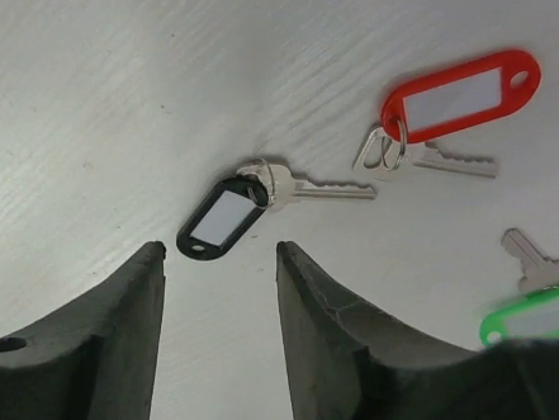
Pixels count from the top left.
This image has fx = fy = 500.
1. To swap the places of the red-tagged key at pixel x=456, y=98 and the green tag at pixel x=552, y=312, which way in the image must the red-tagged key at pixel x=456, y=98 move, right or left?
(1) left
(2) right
2
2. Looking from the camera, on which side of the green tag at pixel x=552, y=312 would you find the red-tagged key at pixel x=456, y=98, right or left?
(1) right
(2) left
2
